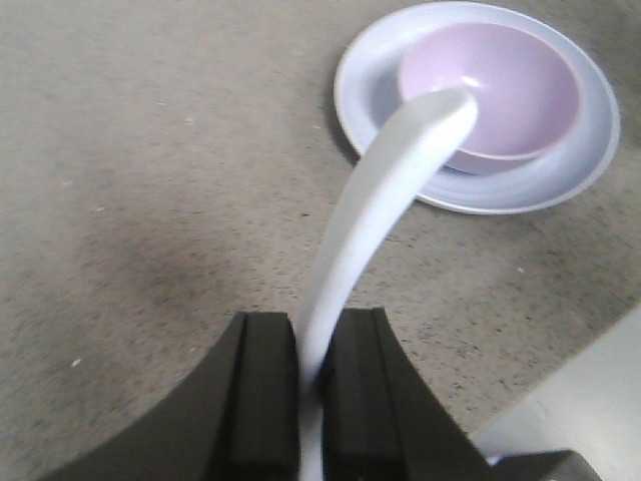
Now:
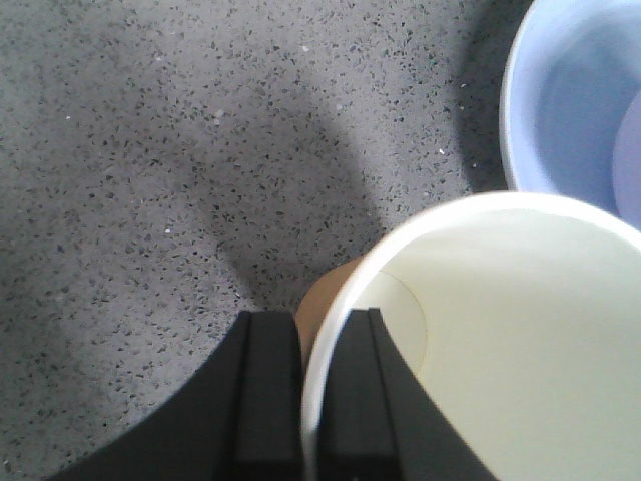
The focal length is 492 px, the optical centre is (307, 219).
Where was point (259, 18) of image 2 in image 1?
[217, 75]
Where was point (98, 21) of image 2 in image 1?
[134, 86]
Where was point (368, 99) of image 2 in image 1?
[276, 105]
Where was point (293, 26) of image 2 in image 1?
[235, 77]
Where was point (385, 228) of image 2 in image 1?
[287, 164]
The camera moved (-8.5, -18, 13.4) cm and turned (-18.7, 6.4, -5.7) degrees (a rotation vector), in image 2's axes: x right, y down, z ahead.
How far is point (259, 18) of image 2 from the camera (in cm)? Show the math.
In image 1: (217, 75)
Lens distortion: small
Corrected for the turn = (217, 75) rotated by (18.7, -6.4, 5.7) degrees = (164, -147)
Shift in y = -147 − 18 = -165 px
Pixels from centre = -147 − 219 = -366 px
Depth = (focal length × move down − pixels from centre × move ahead) ÷ shift = (492 × (-18) − (-366) × 13.4) ÷ (-165) = (-8856 − (-4904.4)) ÷ (-165) = -3951.6 ÷ (-165) = 23.9 cm
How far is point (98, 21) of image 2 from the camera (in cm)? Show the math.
In image 1: (134, 86)
Lens distortion: small
Corrected for the turn = (134, 86) rotated by (18.7, -6.4, 5.7) degrees = (59, -149)
Shift in y = -149 − 21 = -170 px
Pixels from centre = -149 − 219 = -368 px
Depth = (focal length × move down − pixels from centre × move ahead) ÷ shift = (492 × (-18) − (-368) × 13.4) ÷ (-170) = (-8856 − (-4931.2)) ÷ (-170) = -3924.8 ÷ (-170) = 23.1 cm
